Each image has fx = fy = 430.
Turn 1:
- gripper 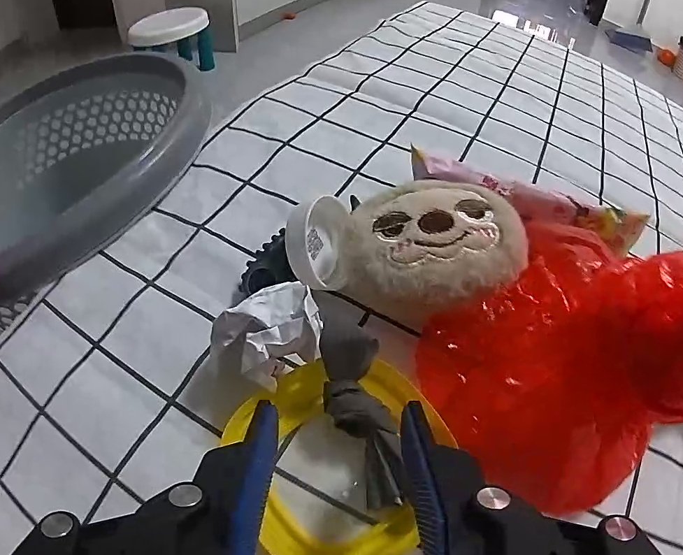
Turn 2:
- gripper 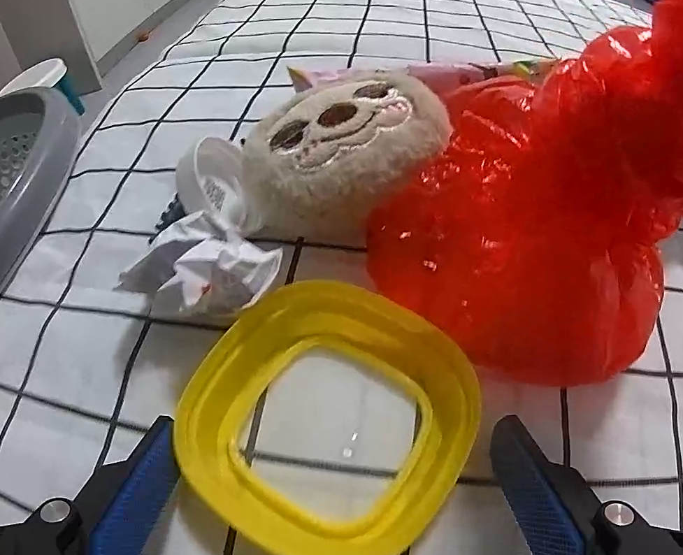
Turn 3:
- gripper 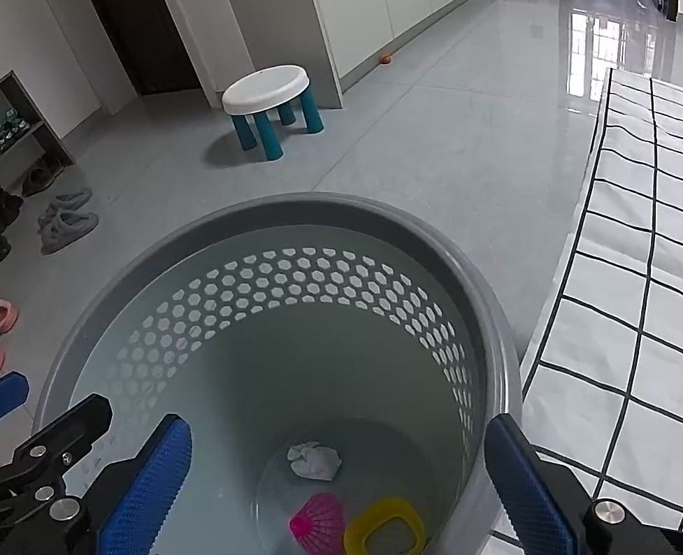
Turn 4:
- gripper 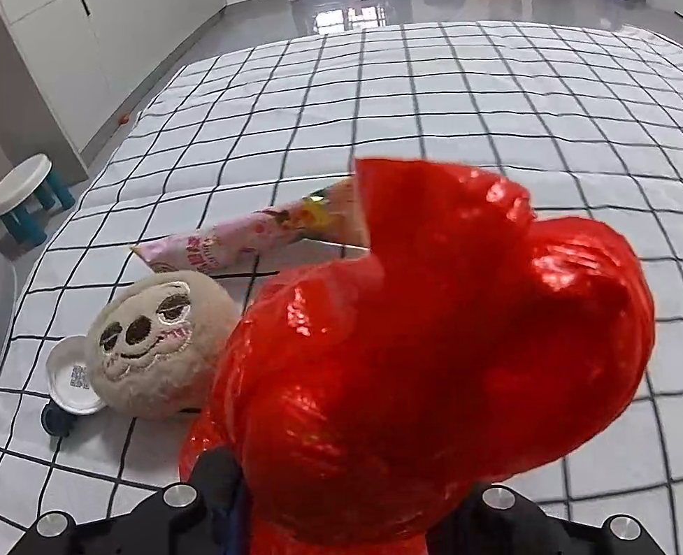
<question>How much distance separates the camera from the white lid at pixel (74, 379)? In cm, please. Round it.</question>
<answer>around 17 cm</answer>
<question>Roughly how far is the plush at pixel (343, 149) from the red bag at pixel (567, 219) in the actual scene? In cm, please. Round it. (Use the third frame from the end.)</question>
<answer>around 7 cm</answer>
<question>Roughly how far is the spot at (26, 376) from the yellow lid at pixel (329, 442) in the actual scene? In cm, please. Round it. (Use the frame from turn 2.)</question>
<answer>around 12 cm</answer>
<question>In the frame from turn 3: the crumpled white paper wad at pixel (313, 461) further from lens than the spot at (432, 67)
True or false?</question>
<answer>false</answer>
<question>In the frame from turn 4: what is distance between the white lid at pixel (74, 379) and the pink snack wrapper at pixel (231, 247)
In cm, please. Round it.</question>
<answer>around 10 cm</answer>
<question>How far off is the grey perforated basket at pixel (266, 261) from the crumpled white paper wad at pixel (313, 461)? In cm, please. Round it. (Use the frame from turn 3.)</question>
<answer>around 21 cm</answer>
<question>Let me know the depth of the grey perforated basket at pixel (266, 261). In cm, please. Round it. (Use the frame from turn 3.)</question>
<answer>around 30 cm</answer>
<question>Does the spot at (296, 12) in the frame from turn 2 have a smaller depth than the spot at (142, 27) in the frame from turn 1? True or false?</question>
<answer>true</answer>
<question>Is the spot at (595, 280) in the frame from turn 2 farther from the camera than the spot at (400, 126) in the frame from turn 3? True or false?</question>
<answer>false</answer>
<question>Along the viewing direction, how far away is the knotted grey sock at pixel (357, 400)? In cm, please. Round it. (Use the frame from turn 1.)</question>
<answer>around 14 cm</answer>
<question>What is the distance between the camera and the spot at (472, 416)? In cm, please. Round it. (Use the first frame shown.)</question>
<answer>around 13 cm</answer>
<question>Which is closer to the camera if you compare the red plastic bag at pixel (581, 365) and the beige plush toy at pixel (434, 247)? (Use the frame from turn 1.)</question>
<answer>the red plastic bag</answer>
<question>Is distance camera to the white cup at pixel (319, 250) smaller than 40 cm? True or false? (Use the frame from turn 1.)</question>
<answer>true</answer>
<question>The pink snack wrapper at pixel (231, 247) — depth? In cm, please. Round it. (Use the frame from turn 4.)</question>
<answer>around 21 cm</answer>
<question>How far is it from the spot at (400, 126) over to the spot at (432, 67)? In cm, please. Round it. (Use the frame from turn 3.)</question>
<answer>around 48 cm</answer>
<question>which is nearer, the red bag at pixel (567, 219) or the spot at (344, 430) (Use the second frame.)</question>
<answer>the red bag at pixel (567, 219)</answer>
